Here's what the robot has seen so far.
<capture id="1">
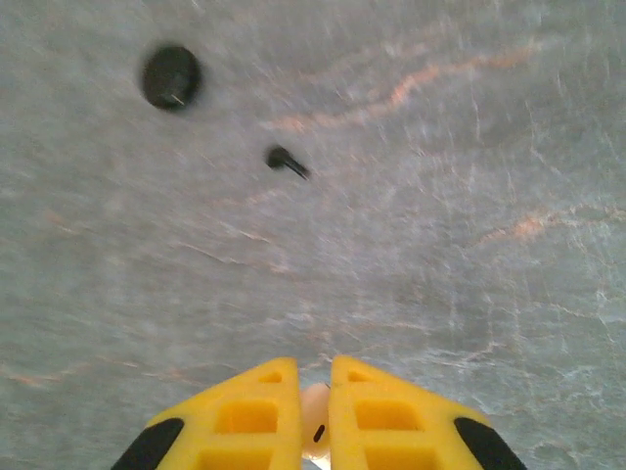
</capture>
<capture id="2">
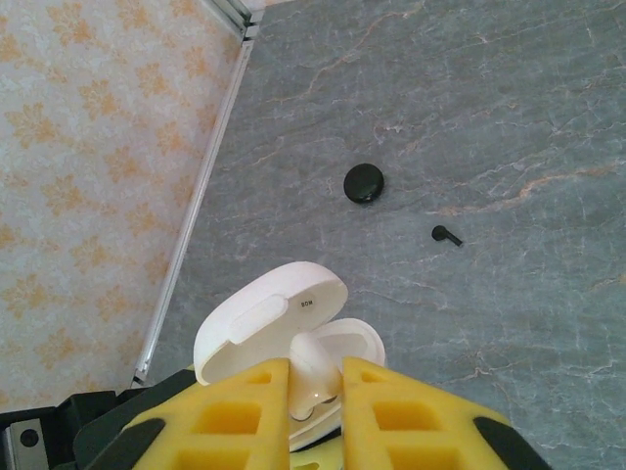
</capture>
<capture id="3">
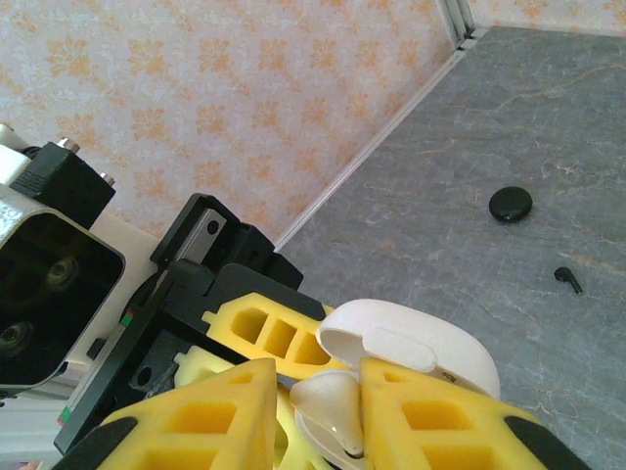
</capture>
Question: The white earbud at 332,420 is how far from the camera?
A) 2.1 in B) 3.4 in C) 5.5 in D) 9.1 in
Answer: B

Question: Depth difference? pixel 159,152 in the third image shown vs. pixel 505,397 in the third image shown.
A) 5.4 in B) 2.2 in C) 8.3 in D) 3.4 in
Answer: C

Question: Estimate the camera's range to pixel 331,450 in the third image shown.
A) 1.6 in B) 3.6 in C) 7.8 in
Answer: B

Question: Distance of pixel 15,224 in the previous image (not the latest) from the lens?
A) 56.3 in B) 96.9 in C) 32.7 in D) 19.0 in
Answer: D

